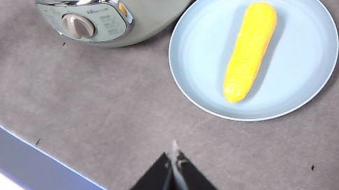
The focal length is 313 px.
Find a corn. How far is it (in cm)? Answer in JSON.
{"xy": [250, 51], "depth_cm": 36.3}
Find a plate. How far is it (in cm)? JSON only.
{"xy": [306, 16], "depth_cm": 39.6}
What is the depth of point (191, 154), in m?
0.371
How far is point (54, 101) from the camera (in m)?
0.452
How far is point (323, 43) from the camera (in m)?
0.377
